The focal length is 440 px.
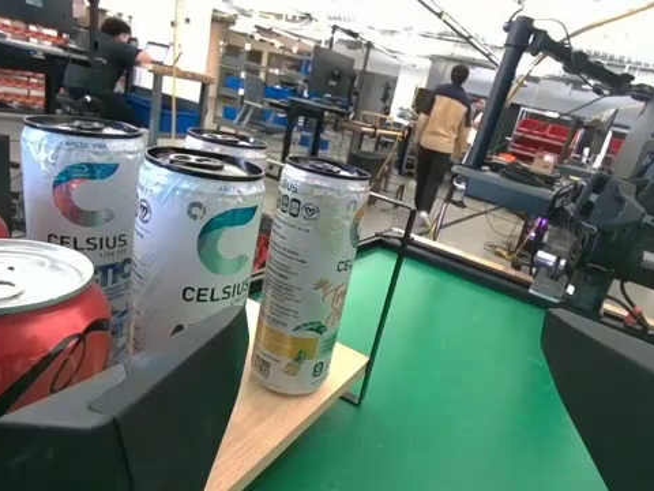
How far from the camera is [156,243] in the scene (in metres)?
0.191

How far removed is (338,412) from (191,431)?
31.0cm

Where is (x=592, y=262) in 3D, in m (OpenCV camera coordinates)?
(0.409, 0.026, 0.651)

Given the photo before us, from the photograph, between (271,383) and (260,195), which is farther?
(271,383)

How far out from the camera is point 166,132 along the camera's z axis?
4.057 meters

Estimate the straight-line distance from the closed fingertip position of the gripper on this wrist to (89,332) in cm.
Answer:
9.1

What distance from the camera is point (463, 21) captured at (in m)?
4.553

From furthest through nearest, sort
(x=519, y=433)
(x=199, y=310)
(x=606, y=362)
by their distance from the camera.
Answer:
1. (x=519, y=433)
2. (x=199, y=310)
3. (x=606, y=362)

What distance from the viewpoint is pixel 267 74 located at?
5099 millimetres

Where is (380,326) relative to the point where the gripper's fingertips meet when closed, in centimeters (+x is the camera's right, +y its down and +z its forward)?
(2.6, 4.4, 24.2)

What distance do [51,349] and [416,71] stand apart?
210.08 inches

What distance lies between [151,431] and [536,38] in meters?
1.335

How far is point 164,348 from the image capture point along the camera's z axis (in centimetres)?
8.3

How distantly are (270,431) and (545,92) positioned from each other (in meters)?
4.682

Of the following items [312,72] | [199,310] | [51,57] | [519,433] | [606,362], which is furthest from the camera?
[312,72]

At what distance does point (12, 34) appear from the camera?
10.507ft

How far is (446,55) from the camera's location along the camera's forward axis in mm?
4791

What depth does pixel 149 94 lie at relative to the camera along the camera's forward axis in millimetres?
3914

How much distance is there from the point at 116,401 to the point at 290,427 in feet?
0.760

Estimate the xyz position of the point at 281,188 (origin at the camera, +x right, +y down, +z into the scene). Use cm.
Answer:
(-2.7, -3.4, 26.6)

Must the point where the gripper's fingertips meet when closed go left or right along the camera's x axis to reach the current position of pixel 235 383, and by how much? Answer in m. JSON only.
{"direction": "left", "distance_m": 0.038}

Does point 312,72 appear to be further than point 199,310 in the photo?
Yes

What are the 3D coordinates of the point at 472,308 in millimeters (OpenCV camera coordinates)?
(215, 94, 640)

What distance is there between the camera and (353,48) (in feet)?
16.325

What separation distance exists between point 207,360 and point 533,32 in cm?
129.9

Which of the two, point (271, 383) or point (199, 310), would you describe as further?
point (271, 383)

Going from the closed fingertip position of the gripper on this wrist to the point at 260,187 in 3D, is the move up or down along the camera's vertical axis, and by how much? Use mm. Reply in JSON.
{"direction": "up", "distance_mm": 47}
